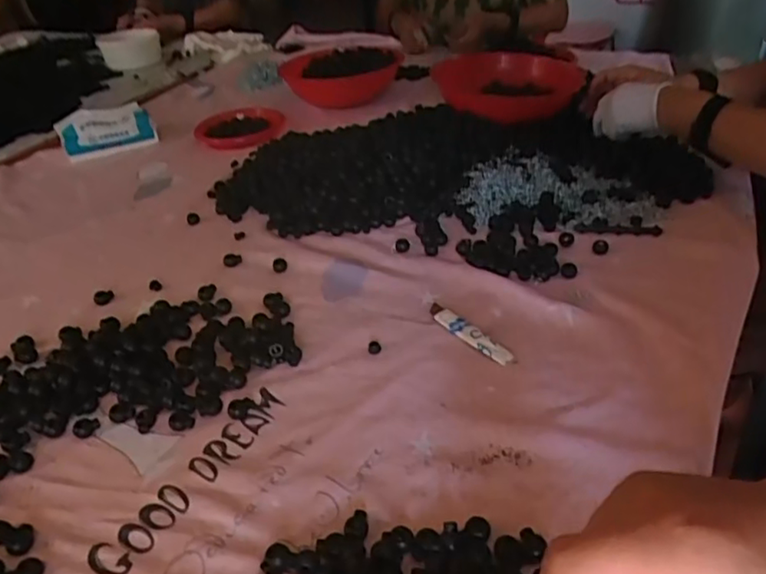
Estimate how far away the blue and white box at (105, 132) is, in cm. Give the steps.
Endpoints: (60, 141), (152, 120)
Real size: about 17.0 cm
Size in pixels = sqrt((152 - 60)^2 + (141 - 120)^2) = 94 px
Focal length: about 610 px
Distance from the camera = focal length * real size / size in pixels = 610 * 17.0 / 94 = 110.3 cm
